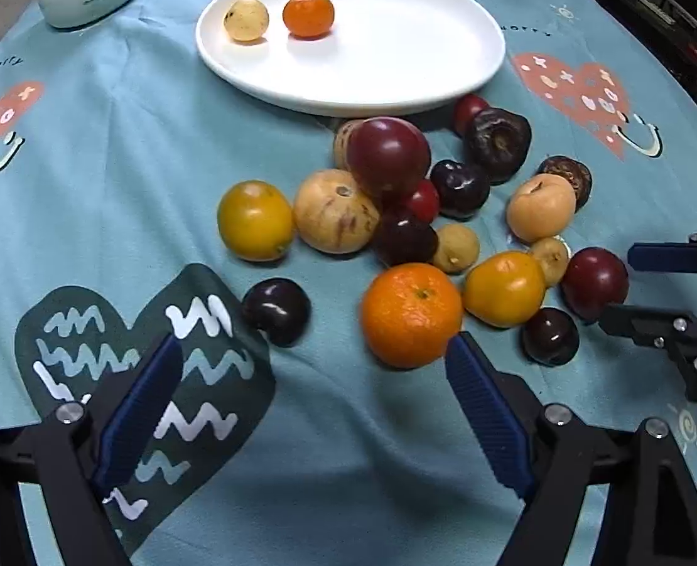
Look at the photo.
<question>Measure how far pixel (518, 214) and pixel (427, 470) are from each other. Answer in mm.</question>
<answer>139 mm</answer>
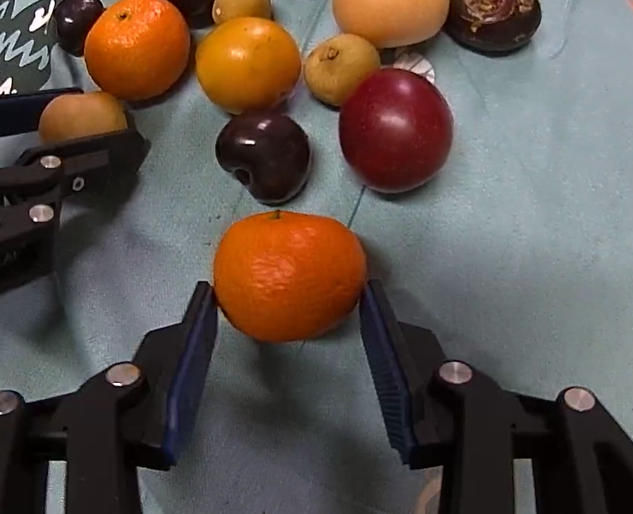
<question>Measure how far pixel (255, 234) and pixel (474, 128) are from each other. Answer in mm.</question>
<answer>96 mm</answer>
